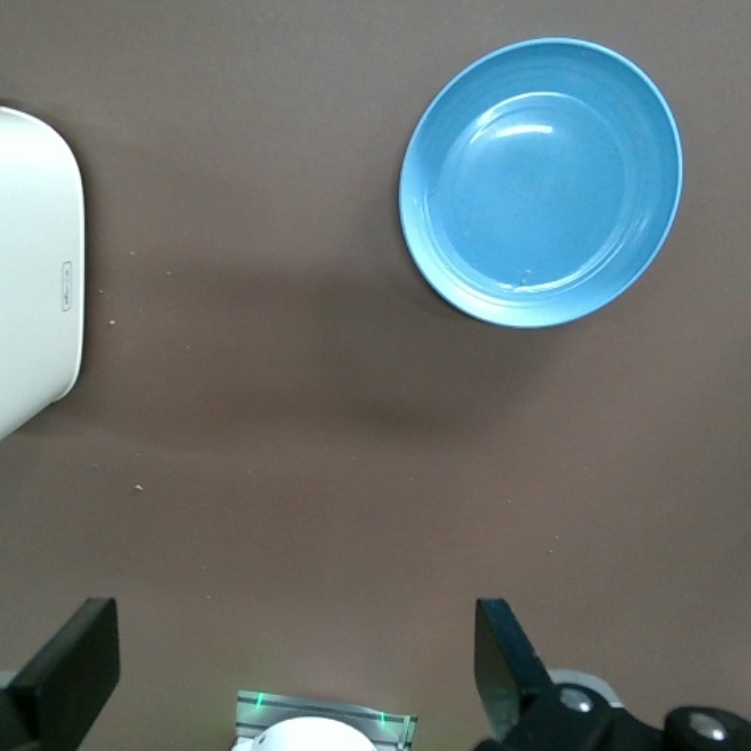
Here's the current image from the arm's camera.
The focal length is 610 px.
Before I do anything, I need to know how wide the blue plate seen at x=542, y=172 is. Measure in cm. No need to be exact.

From the image, the width of the blue plate seen at x=542, y=172 is estimated at 20 cm.

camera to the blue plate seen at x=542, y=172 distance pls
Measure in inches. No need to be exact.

The blue plate seen at x=542, y=172 is at a depth of 18 in.

